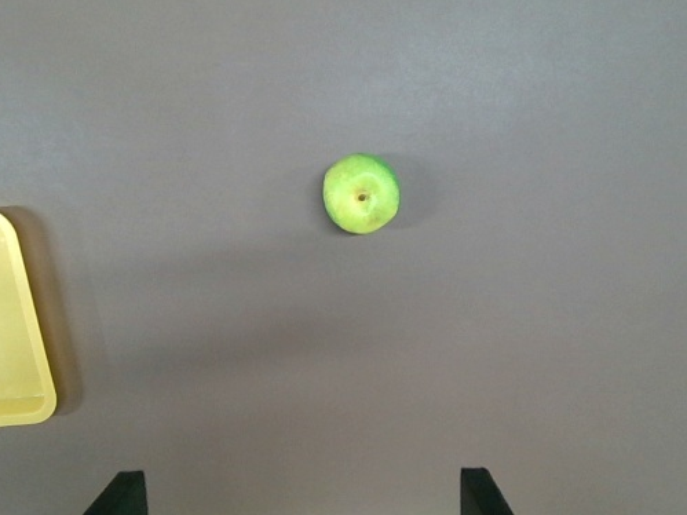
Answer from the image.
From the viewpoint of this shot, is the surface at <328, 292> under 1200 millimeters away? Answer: Yes.
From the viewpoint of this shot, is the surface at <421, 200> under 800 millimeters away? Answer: Yes.
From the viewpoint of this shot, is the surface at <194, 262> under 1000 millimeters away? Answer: Yes.
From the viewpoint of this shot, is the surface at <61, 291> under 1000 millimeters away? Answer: Yes.
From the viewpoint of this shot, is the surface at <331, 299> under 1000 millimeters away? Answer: Yes.
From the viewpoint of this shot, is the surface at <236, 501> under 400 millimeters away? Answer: No.
